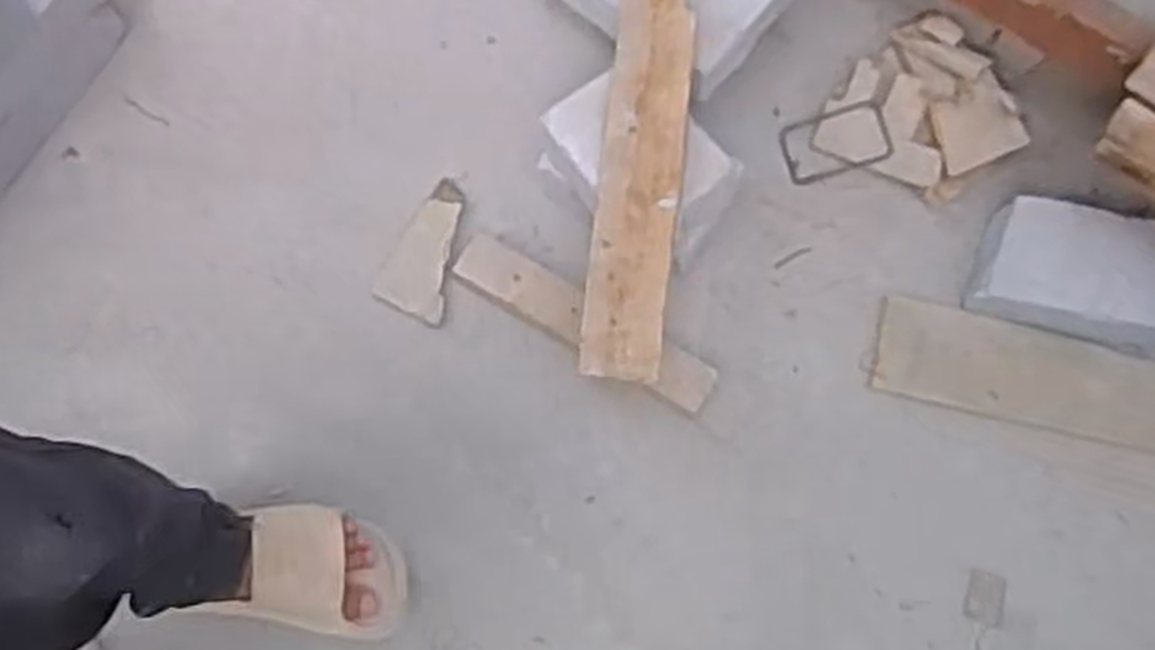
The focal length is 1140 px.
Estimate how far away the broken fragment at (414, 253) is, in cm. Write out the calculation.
Edges: (446, 178), (419, 322)
Physical size: about 17.3 cm
Size in pixels = sqrt((446 - 419)^2 + (322 - 178)^2) = 147 px
Depth = focal length * physical size / size in pixels = 1140 * 17.3 / 147 = 134.2 cm
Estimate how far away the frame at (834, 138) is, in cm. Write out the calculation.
Edges: (783, 159), (883, 129)
Physical size: about 12.5 cm
Size in pixels = sqrt((883 - 783)^2 + (159 - 129)^2) = 104 px
Depth = focal length * physical size / size in pixels = 1140 * 12.5 / 104 = 137.0 cm
